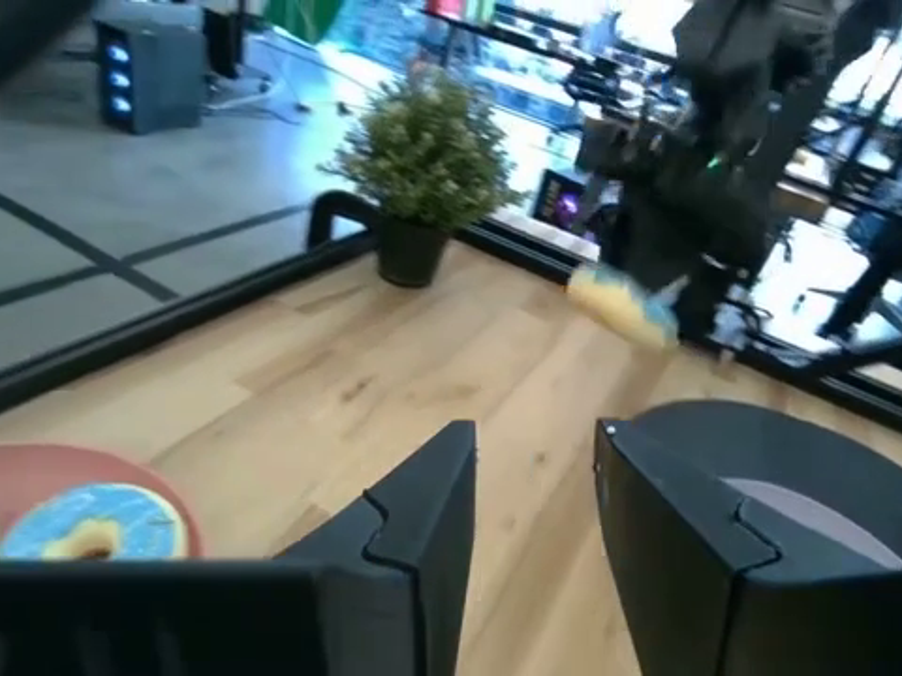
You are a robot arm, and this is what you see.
Q: Viewed in portrait after a clockwise quarter-turn, does the light-blue iced donut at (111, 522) lie toward the top or bottom?
A: top
Q: If only the light-blue iced donut can be moved, which way, left or right, should it go in the camera image to line up with the gripper?
A: right
